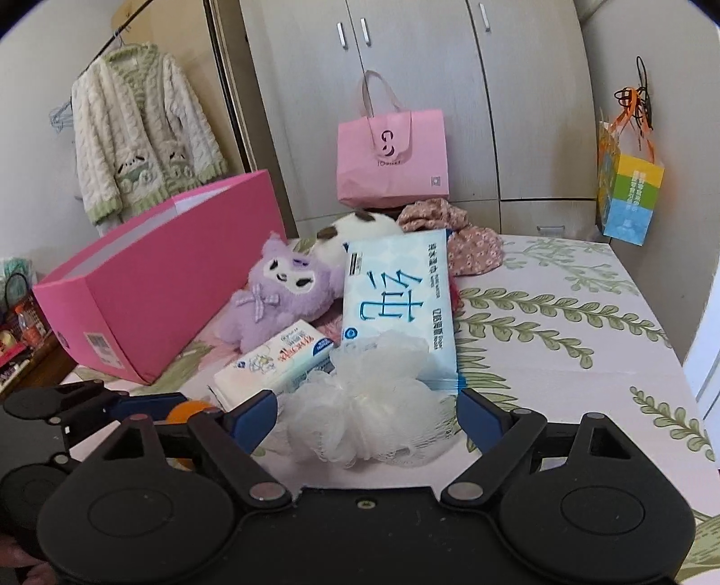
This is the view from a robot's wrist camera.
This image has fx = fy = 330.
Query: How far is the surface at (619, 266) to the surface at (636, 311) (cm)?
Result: 8.8cm
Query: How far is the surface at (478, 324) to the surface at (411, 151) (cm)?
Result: 74.2cm
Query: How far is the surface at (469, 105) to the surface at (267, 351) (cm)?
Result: 94.5cm
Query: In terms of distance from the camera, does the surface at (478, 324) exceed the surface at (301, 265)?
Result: no
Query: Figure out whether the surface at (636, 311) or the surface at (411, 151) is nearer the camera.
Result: the surface at (636, 311)
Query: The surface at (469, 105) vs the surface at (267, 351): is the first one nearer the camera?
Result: no
